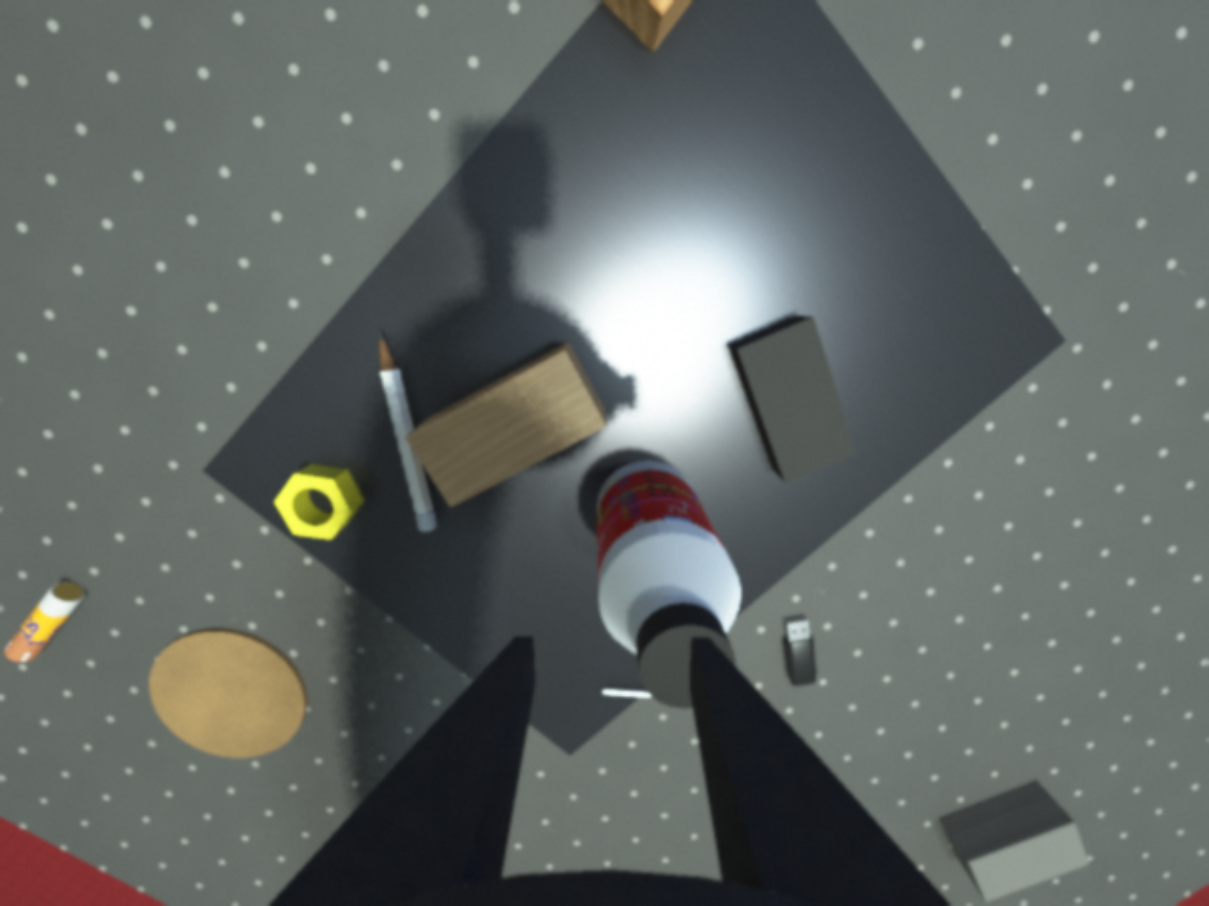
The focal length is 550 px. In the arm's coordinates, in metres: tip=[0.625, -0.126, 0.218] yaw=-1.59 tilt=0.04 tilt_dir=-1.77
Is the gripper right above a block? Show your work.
Block: at (509, 425)
Where the gripper would land: (599, 436)
Offset right in the image ~ -0.040 m
Offset up in the image ~ 0.015 m
Image right, in the arm's axes = (cos(yaw), sin(yaw)) = (cos(-1.59), sin(-1.59)) = (-0.019, -1.000)
Image up, in the arm's axes = (-sin(yaw), cos(yaw)) = (1.000, -0.019)
Move = offset right * image right + offset up * image up = -0.040 * (-0.019, -1.000) + 0.015 * (1.000, -0.019) = (0.016, 0.040) m
Target = tip + move = (0.625, -0.126) + (0.016, 0.040) = (0.641, -0.086) m
Length of the move = sqrt(0.016**2 + 0.040**2) = 0.043 m
Lined up (within 0.02 m)? 0.043 >= 0.02, so no
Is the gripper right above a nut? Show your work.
Nut: at (308, 512)
Where the gripper would land: (599, 436)
Offset right in the image ~ -0.150 m
Offset up in the image ~ -0.037 m
Image right, in the arm's axes = (cos(yaw), sin(yaw)) = (cos(-1.59), sin(-1.59)) = (-0.019, -1.000)
Image up, in the arm's axes = (-sin(yaw), cos(yaw)) = (1.000, -0.019)
Move = offset right * image right + offset up * image up = -0.150 * (-0.019, -1.000) + (-0.037) * (1.000, -0.019) = (-0.034, 0.151) m
Target = tip + move = (0.625, -0.126) + (-0.034, 0.151) = (0.591, 0.025) m
Length of the move = sqrt((-0.034)**2 + 0.151**2) = 0.155 m
Lined up (within 0.02 m)? 0.155 >= 0.02, so no
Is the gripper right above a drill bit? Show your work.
Drill bit: at (626, 691)
Where the gripper would land: (599, 436)
Offset right in the image ~ 0.015 m
Offset up in the image ~ -0.155 m
Image right, in the arm's axes = (cos(yaw), sin(yaw)) = (cos(-1.59), sin(-1.59)) = (-0.019, -1.000)
Image up, in the arm's axes = (-sin(yaw), cos(yaw)) = (1.000, -0.019)
Move = offset right * image right + offset up * image up = 0.015 * (-0.019, -1.000) + (-0.155) * (1.000, -0.019) = (-0.155, -0.012) m
Target = tip + move = (0.625, -0.126) + (-0.155, -0.012) = (0.470, -0.138) m
Length of the move = sqrt((-0.155)**2 + (-0.012)**2) = 0.155 m
Lined up (within 0.02 m)? 0.155 >= 0.02, so no
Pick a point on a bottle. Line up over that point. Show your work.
Bottle: at (662, 574)
Where the gripper would land: (599, 436)
Offset right in the image ~ 0.020 m
Offset up in the image ~ -0.022 m
Image right, in the arm's axes = (cos(yaw), sin(yaw)) = (cos(-1.59), sin(-1.59)) = (-0.019, -1.000)
Image up, in the arm's axes = (-sin(yaw), cos(yaw)) = (1.000, -0.019)
Move = offset right * image right + offset up * image up = 0.020 * (-0.019, -1.000) + (-0.022) * (1.000, -0.019) = (-0.022, -0.020) m
Target = tip + move = (0.625, -0.126) + (-0.022, -0.020) = (0.603, -0.146) m
Length of the move = sqrt((-0.022)**2 + (-0.020)**2) = 0.030 m
Lined up already (within 0.02 m)? 0.030 >= 0.02, so no
